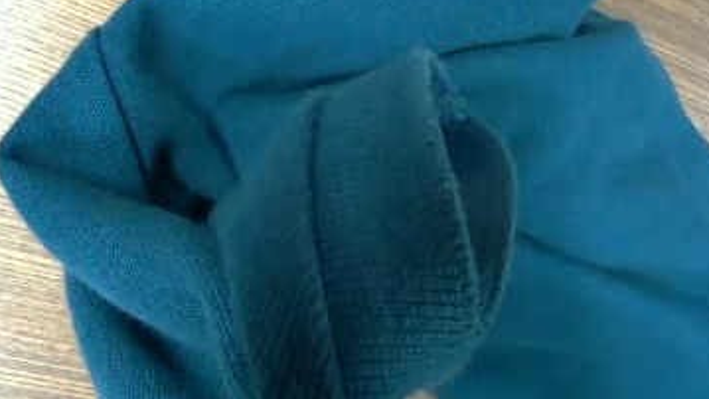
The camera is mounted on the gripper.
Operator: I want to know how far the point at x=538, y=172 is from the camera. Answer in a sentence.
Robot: The point at x=538, y=172 appears at a camera distance of 254 mm.
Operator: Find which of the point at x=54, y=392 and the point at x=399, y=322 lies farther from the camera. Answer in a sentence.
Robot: In this photo, of the point at x=54, y=392 and the point at x=399, y=322, the more distant one is the point at x=54, y=392.
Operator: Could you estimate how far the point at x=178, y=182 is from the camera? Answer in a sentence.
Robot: The point at x=178, y=182 lies at roughly 214 mm from the camera.
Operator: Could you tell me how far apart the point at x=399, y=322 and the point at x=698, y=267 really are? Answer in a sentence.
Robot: The direct distance between the point at x=399, y=322 and the point at x=698, y=267 works out to 245 mm.
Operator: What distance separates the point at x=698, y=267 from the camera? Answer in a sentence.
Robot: The z-distance from the camera to the point at x=698, y=267 is 285 mm.
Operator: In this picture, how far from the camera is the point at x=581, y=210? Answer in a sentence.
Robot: Measured from the camera, the point at x=581, y=210 is 266 mm away.
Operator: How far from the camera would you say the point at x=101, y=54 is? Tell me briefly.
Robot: The point at x=101, y=54 is at a depth of 187 mm.
